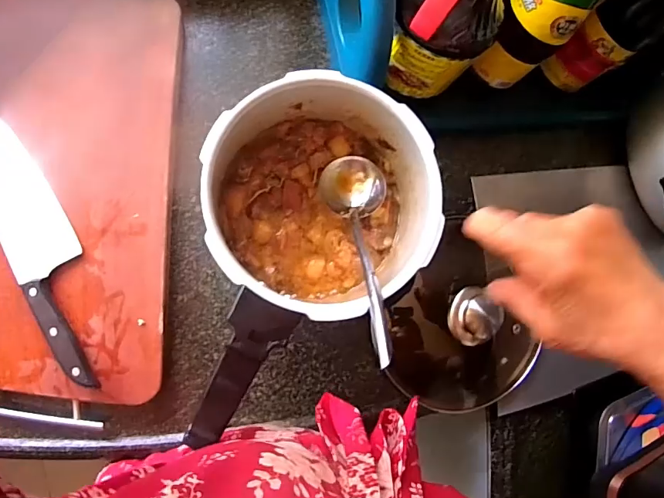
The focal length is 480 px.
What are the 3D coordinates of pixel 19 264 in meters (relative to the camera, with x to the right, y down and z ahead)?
(-0.270, 0.017, 0.349)

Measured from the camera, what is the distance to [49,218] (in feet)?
1.198

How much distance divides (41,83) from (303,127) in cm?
25.9

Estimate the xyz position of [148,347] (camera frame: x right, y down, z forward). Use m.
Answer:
(-0.156, 0.087, 0.383)

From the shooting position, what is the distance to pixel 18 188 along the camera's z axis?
0.361m

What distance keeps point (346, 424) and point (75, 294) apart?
261 mm

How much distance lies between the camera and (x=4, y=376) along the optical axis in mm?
353

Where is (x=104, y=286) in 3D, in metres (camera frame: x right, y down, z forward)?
(-0.196, 0.035, 0.379)

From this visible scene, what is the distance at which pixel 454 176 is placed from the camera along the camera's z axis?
47.6cm

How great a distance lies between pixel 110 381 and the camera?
37.5cm

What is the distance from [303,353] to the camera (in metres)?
0.436

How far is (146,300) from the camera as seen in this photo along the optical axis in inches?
15.14

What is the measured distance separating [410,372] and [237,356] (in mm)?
236

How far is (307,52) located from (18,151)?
1.007ft

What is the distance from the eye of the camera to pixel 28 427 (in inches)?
14.92

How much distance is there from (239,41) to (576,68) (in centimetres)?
36.5

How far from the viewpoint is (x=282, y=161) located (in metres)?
0.404
